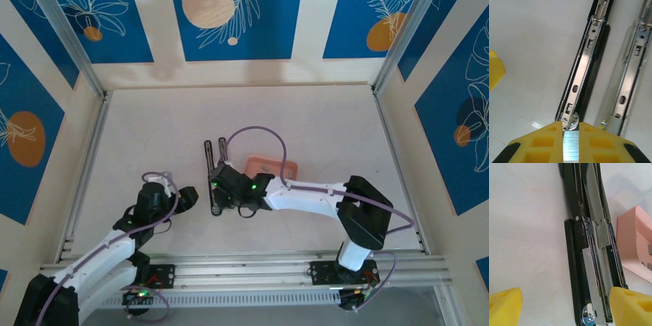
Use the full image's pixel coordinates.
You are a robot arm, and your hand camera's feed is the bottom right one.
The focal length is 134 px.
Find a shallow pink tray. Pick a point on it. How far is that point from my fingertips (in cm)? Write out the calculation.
Where the fingertips would meet: at (565, 294), depth ≈ 9.4 cm
Shallow pink tray: at (631, 231), depth ≈ 24.7 cm
Ahead = object depth - fingertip depth = 24.7 - 9.4 = 15.3 cm
Right of the fingertips ≈ 12.5 cm
Down from the fingertips ≈ -5.9 cm
Distance = √(ahead² + right² + down²) = √(15.3² + 12.5² + (-5.9)²) = 20.6 cm
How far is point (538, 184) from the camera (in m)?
0.182
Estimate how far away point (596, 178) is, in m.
0.230
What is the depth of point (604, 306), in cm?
15.5
